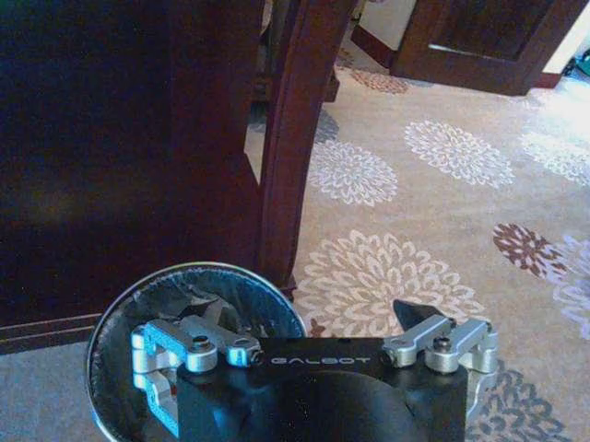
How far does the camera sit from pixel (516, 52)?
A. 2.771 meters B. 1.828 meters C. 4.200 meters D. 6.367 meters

B.

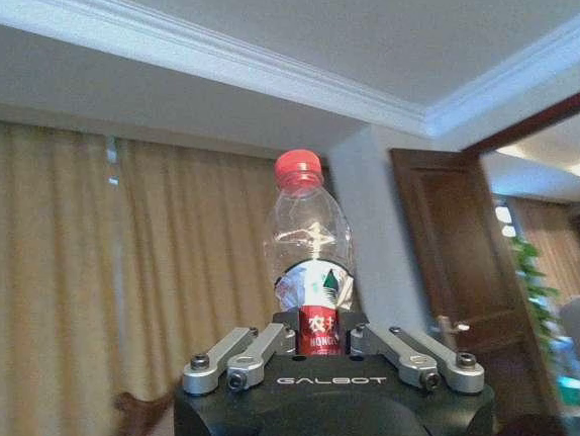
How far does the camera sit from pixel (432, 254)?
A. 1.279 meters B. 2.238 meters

B.

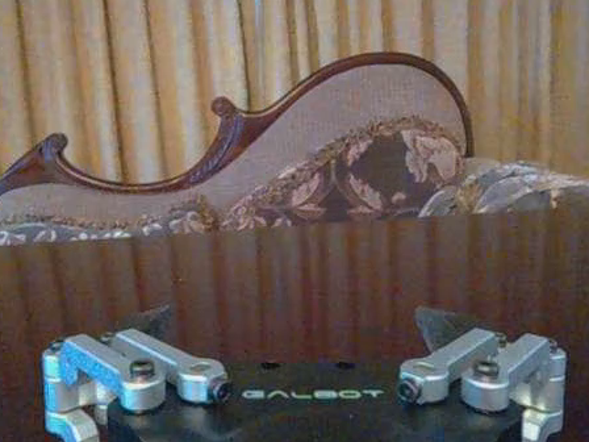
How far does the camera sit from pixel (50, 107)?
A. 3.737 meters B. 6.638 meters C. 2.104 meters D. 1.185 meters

C.

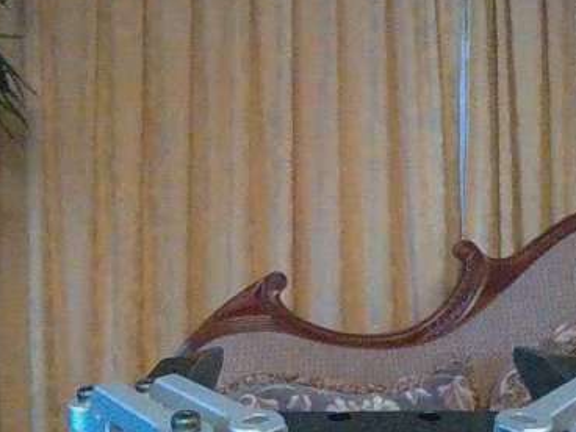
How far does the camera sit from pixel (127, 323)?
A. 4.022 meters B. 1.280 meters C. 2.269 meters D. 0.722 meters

C.

